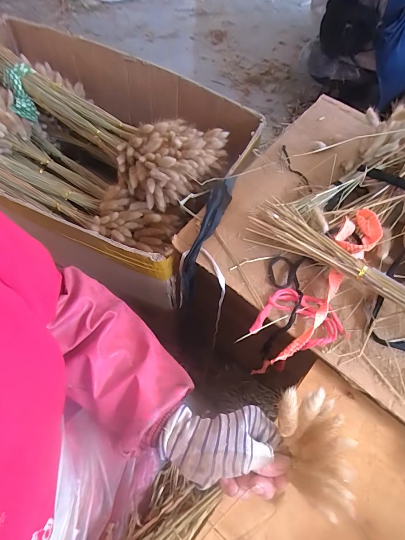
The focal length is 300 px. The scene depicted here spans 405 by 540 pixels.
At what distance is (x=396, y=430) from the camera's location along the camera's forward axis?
1.207 ft

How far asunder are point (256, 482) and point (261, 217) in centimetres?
31.1

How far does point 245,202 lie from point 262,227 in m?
0.076

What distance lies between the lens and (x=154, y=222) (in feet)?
1.762

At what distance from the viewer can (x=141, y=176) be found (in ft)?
1.716

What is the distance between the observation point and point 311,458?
10.86 inches

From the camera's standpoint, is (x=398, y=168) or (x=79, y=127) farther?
(x=79, y=127)

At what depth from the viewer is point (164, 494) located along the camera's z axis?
0.362 metres

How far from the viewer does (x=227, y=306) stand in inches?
24.64

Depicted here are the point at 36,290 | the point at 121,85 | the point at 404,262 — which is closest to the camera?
the point at 36,290

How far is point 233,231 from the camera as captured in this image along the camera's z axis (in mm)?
453

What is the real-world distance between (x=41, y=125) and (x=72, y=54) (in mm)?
217

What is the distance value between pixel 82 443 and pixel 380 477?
0.336m

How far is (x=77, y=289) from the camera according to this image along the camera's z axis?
12.75 inches

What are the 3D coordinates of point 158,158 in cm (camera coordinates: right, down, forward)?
(-7.5, -19.1, 51.1)

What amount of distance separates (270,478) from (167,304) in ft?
1.159

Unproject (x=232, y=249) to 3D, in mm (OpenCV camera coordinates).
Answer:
(44, -29, 438)

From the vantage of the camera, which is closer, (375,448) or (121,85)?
(375,448)

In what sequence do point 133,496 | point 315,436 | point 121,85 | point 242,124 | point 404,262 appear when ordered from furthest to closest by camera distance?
point 121,85
point 242,124
point 404,262
point 133,496
point 315,436

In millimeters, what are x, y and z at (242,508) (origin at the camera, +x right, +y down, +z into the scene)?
(44, 263, 330)

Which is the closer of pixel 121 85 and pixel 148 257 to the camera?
pixel 148 257

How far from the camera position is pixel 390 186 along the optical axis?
43.5 centimetres

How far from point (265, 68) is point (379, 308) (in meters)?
1.496
